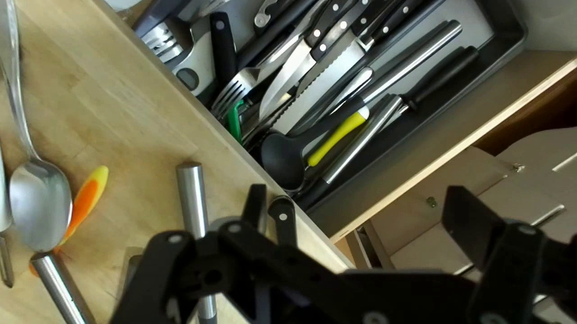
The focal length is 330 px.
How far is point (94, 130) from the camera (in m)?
0.28
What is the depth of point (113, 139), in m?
0.29
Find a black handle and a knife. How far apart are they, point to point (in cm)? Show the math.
Black handle: pixel (460, 59), depth ≈ 44.7 cm
Knife: pixel (301, 61), depth ≈ 43.6 cm
Difference in the image plane ≈ 21.5 cm
Depth difference = 44.7 - 43.6 = 1.1 cm
Straight-line distance = √(difference in the image plane² + depth difference²) = √(21.5² + 1.1²) = 21.5 cm
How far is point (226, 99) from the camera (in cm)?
42.4
